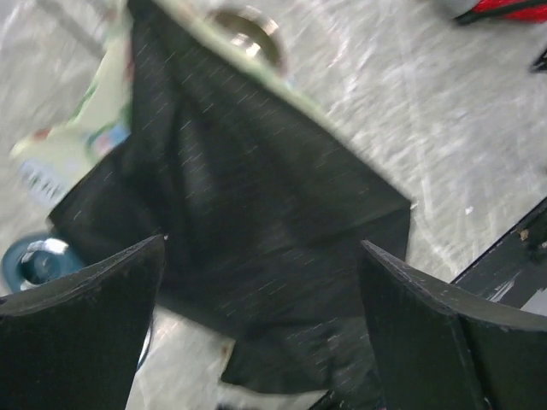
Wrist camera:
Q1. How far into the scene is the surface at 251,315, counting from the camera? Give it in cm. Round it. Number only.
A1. 26

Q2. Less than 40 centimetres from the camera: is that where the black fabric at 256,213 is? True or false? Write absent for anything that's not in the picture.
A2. true

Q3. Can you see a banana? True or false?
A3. false

